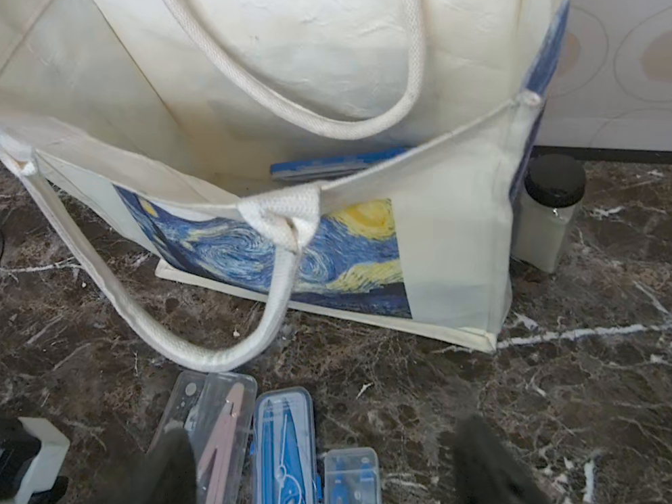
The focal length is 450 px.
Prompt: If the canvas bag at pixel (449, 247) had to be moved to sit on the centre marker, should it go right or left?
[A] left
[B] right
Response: [A]

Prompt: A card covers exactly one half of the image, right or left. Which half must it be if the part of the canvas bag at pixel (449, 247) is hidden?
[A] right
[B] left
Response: [A]

